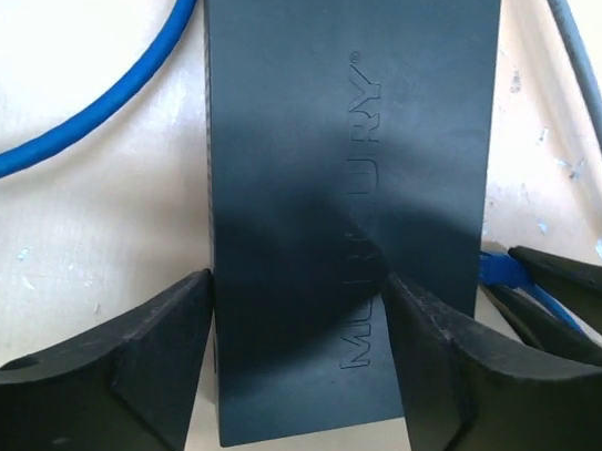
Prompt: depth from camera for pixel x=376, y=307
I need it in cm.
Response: Pixel x=376, y=307 sits about 15.6 centimetres away.

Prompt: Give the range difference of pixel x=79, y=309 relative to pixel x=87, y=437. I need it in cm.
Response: 8.7 centimetres more distance.

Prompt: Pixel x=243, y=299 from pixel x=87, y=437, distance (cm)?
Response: About 7.6 centimetres.

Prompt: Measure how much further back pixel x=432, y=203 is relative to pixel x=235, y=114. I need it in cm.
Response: Roughly 2.1 centimetres.

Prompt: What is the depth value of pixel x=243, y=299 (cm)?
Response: About 14.3 centimetres from the camera.

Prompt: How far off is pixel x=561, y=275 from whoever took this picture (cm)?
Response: I'd estimate 15.6 centimetres.

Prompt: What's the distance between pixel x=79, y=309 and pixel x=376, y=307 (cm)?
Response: Looks like 10.6 centimetres.

